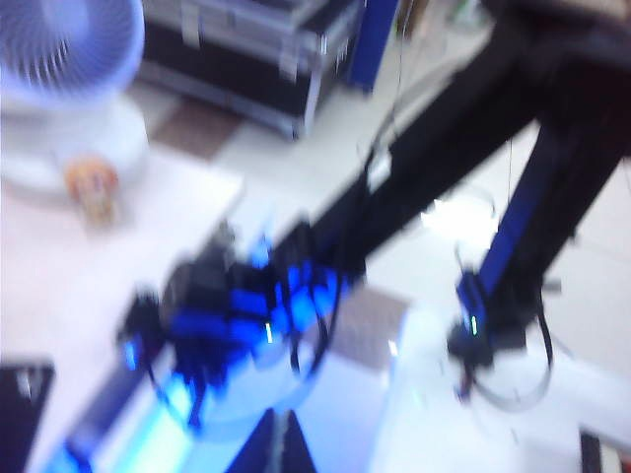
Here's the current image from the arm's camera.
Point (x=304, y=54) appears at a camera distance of 1.61 m.
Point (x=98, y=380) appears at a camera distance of 0.46 m.
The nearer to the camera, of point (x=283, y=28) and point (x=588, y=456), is point (x=588, y=456).
